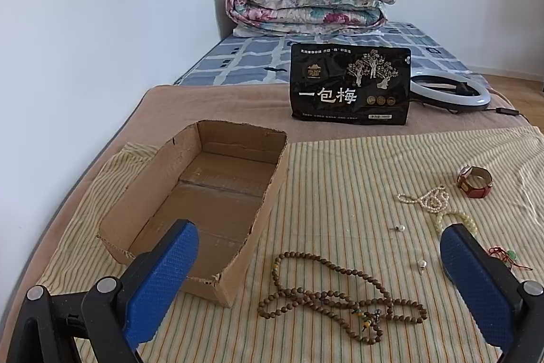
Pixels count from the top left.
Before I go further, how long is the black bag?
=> About 235 millimeters.
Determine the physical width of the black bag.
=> About 151 millimeters.
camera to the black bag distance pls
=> About 561 millimeters.
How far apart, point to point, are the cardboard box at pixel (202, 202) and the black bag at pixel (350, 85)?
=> About 346 millimeters.
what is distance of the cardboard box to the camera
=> About 381 millimeters.
